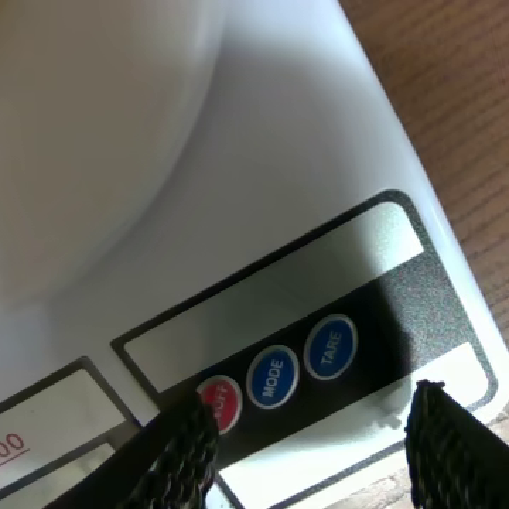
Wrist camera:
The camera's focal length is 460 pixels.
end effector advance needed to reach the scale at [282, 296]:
1 centimeter.
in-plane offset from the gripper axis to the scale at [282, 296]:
Move 0.005 m left and 0.023 m up.
